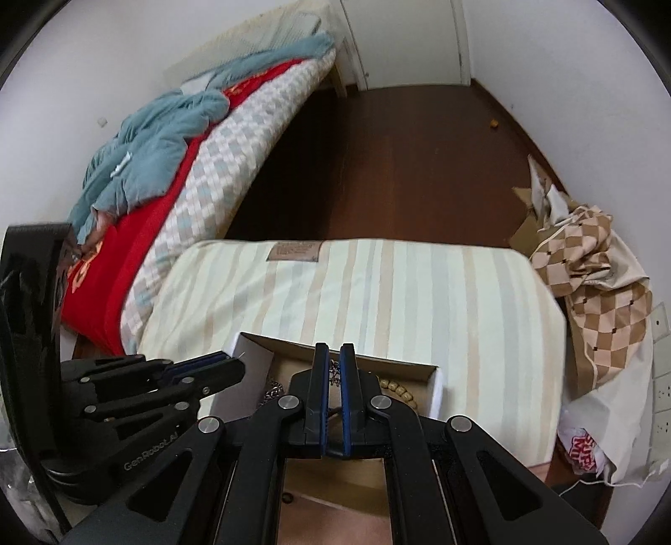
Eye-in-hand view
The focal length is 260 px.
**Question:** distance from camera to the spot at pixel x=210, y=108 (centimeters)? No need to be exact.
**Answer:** 62 centimeters

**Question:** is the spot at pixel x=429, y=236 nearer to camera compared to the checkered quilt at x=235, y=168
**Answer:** no

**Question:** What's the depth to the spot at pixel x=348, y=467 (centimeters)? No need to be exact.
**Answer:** 20 centimeters

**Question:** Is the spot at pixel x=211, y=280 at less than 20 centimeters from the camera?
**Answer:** no

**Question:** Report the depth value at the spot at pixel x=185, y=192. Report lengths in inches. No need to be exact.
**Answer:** 20 inches

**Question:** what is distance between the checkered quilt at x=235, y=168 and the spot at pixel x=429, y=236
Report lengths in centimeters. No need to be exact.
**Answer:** 64 centimeters

